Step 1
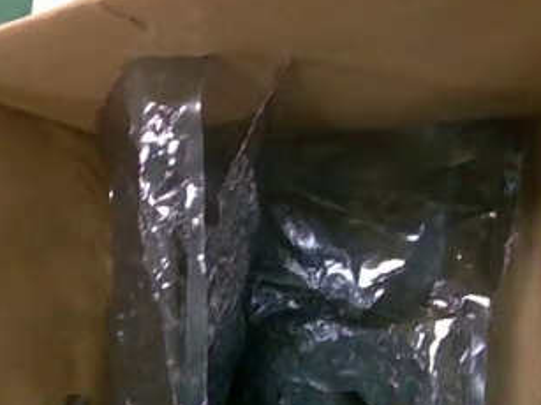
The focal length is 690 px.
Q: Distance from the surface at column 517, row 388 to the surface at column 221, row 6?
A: 6.9in
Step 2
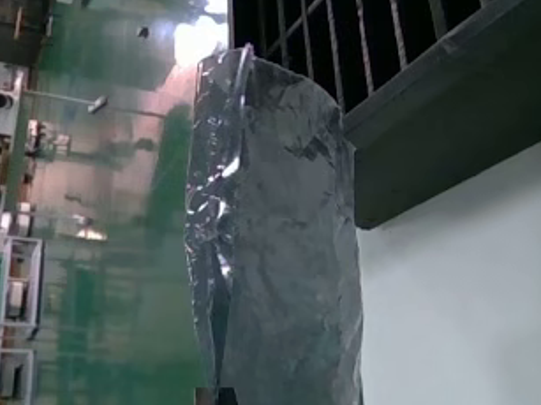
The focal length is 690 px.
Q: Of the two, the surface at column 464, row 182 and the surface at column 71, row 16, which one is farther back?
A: the surface at column 71, row 16
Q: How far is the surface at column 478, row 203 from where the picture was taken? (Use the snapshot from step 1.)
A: 10.8in
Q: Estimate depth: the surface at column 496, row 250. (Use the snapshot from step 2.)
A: 22.4in
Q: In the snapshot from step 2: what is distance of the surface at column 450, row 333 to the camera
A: 23.7in
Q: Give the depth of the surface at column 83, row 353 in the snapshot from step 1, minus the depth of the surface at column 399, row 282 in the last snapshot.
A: -14.0in
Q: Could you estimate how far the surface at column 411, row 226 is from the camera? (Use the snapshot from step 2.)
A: 26.0in
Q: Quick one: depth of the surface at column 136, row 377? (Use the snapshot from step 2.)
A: 146.6in
